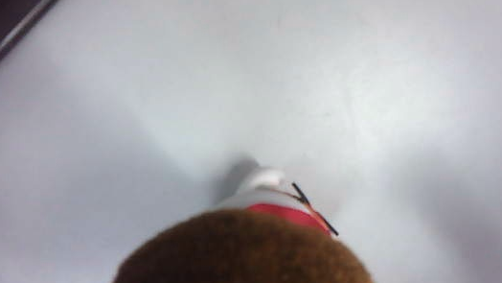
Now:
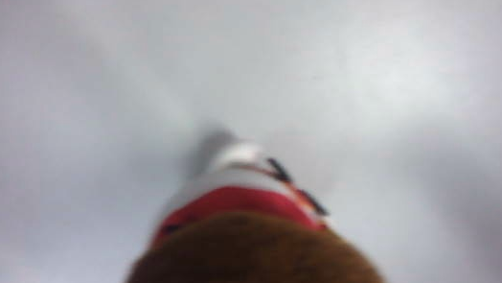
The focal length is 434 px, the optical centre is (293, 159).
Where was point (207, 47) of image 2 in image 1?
[237, 88]
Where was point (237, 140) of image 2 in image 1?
[260, 168]
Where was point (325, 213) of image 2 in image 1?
[336, 232]
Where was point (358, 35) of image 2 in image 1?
[364, 78]
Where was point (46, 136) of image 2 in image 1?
[97, 164]
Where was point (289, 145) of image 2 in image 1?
[305, 172]
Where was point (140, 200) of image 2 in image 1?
[175, 221]
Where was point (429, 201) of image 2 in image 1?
[427, 222]
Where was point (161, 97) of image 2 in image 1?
[197, 130]
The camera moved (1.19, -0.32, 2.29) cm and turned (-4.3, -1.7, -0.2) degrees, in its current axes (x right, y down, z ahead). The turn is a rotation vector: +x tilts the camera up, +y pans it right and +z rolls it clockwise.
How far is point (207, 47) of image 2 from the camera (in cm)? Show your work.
Match in image 1: (237, 88)
Lens distortion: small
With the camera's turn undone = (237, 88) rotated by (4.3, 1.7, 0.2) degrees = (250, 54)
Shift in x = 250 − 207 = 43 px
Pixels from centre = 250 − 293 = -43 px
Depth = (focal length × move right − pixels from centre × move ahead) ÷ shift = (434 × 1.19 − (-43) × 2.29) ÷ 43 = (516.46 − (-98.47)) ÷ 43 = 614.93 ÷ 43 = 14.3 cm
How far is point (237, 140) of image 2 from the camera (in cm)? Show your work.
Match in image 1: (260, 168)
Lens distortion: small
With the camera's turn undone = (260, 168) rotated by (4.3, 1.7, 0.2) degrees = (273, 135)
Shift in x = 273 − 237 = 36 px
Pixels from centre = 273 − 293 = -20 px
Depth = (focal length × move right − pixels from centre × move ahead) ÷ shift = (434 × 1.19 − (-20) × 2.29) ÷ 36 = (516.46 − (-45.8)) ÷ 36 = 562.26 ÷ 36 = 15.6 cm
